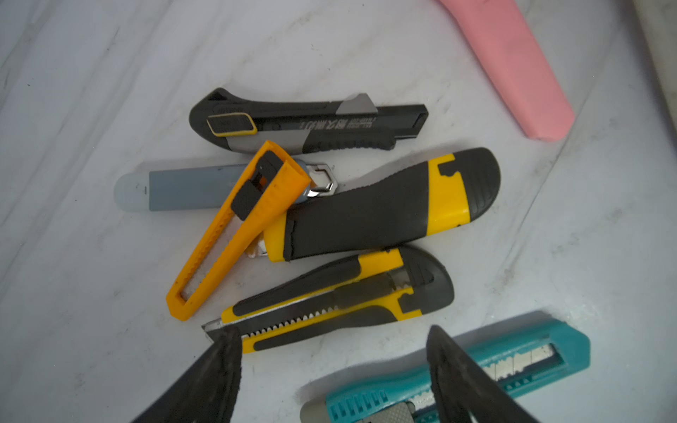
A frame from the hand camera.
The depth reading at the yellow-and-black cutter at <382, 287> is 136 millimeters.
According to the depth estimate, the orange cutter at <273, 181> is 138 millimeters from the camera.
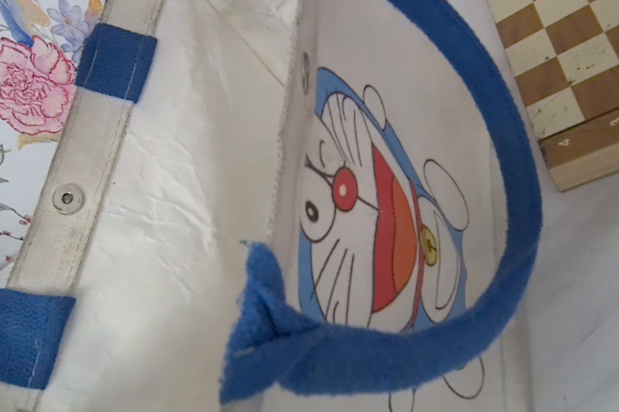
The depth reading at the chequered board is 287 millimeters.
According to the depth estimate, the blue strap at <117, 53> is 273 millimeters from the camera.
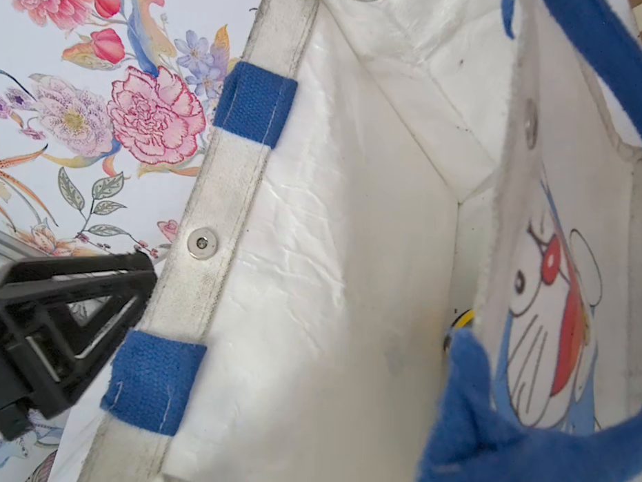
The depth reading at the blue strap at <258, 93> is 246 millimeters.
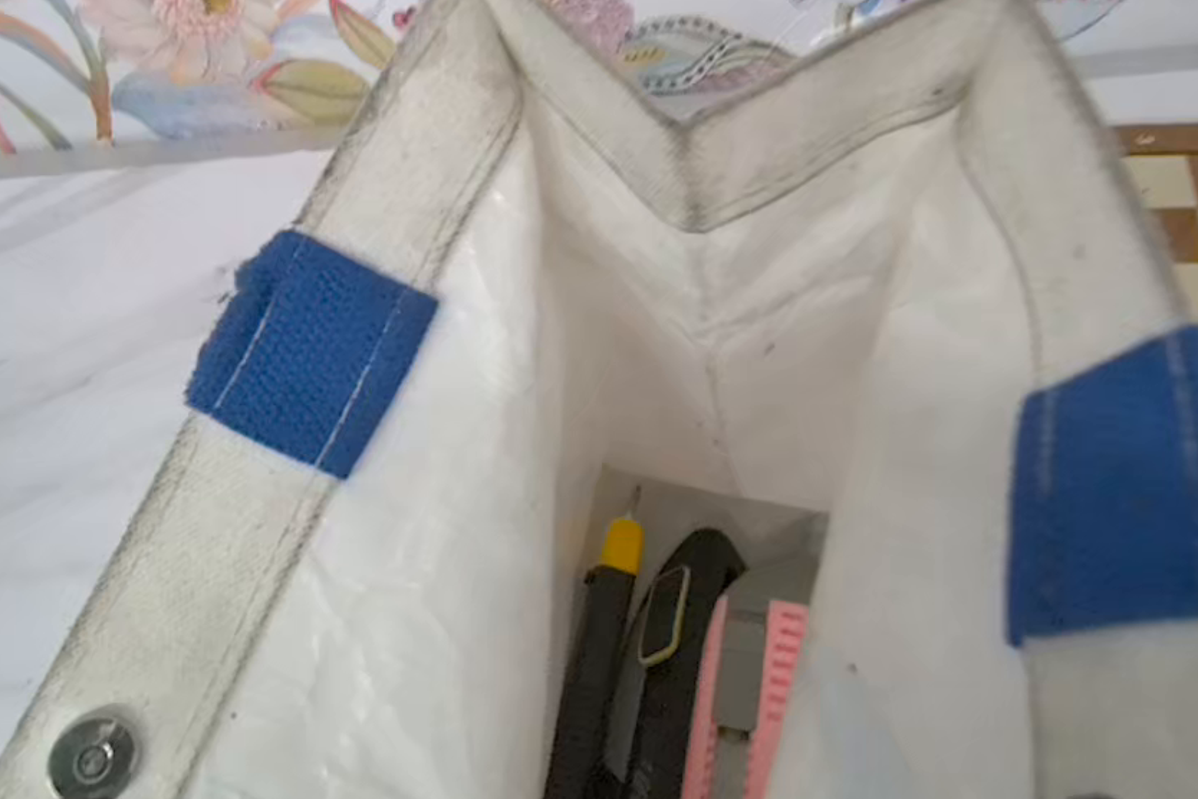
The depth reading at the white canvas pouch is 218 millimeters.
